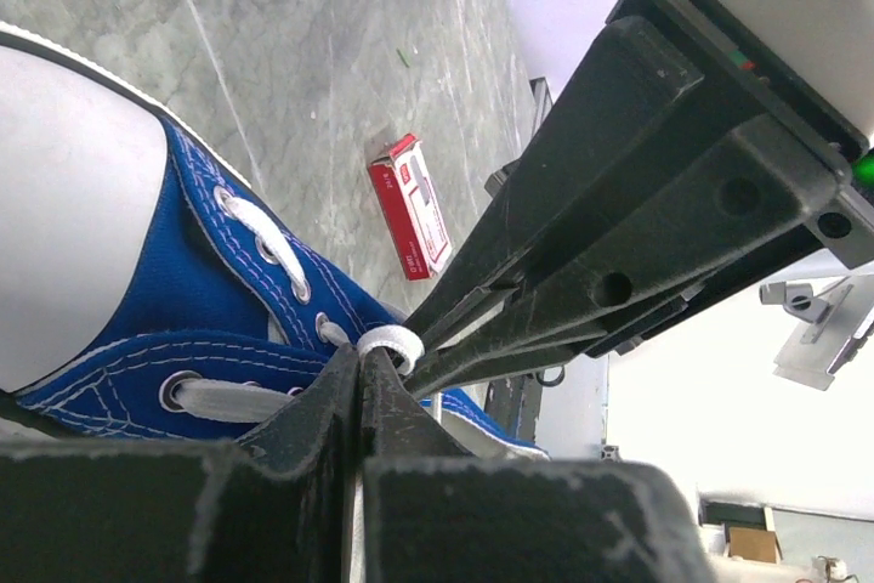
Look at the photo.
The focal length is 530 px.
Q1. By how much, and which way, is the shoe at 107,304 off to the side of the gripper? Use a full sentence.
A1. Lining my fingers up with the shoe at 107,304 takes a sideways move of 1.8 in left.

